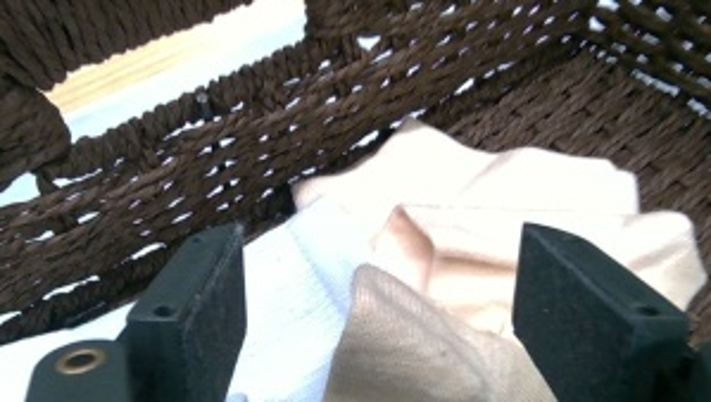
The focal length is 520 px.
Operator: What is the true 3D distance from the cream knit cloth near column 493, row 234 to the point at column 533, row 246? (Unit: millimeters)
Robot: 69 mm.
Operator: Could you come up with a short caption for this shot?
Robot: A gripper hovers over soft, pale cloths in a brown woven basket.
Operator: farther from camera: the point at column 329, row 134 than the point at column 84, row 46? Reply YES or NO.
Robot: YES.
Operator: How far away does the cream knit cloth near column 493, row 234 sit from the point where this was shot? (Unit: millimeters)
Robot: 165 mm.
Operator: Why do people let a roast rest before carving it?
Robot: Resting lets the juices settle back through the meat, so less runs out when it is sliced.
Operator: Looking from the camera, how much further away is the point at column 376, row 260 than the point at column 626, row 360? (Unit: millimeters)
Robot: 96 mm.
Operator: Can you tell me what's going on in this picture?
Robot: Two dark gripper fingers reach into a brown woven basket that holds several pale pieces of fabric in white, cream and beige.
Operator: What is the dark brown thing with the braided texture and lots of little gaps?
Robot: It is a woven basket.
